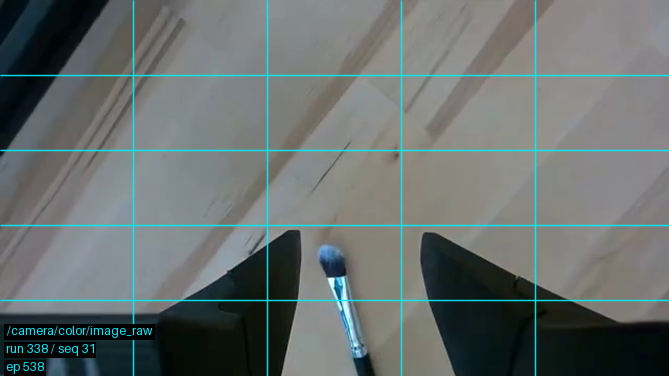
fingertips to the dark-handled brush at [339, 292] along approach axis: 2.7 centimeters
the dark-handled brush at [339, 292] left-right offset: left: 0.9 centimeters
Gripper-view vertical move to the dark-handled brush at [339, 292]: down
